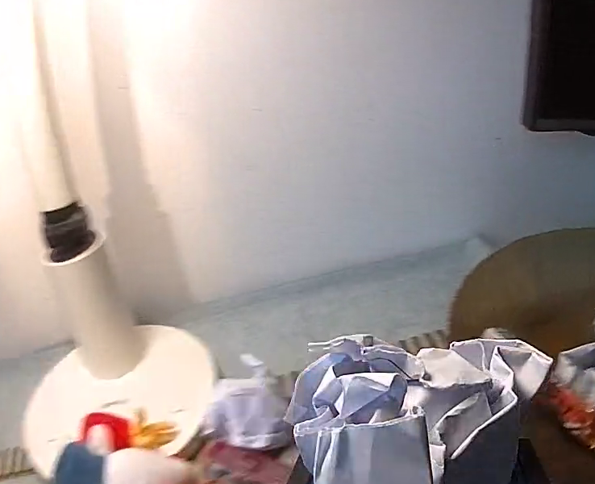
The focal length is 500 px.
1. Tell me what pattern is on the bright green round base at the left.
The round base is white, not green.
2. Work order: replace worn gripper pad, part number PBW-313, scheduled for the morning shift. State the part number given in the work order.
The part number in the work order is PBW-313.
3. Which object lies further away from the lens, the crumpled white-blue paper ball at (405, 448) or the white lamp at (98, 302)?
the white lamp
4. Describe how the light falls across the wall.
Bright and warm at upper left, dimmer toward the right.
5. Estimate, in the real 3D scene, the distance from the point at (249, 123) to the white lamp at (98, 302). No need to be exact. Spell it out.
seventeen centimetres
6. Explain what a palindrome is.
A palindrome is a word or phrase that reads the same forwards and backwards, such as "level".
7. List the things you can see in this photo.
There is a white stand with a round base, crumpled paper, a brown rounded object, a dark panel at the upper right, and some small red and yellow items.
